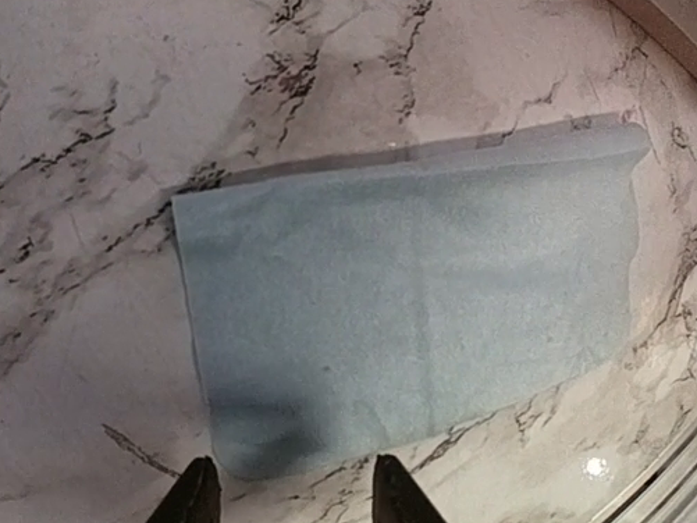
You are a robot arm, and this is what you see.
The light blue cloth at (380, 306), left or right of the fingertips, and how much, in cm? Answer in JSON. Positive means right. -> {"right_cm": 2.1}
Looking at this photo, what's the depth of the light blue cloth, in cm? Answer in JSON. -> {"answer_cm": 11.2}
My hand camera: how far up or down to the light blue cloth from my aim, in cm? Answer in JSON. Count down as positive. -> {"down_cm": -2.4}
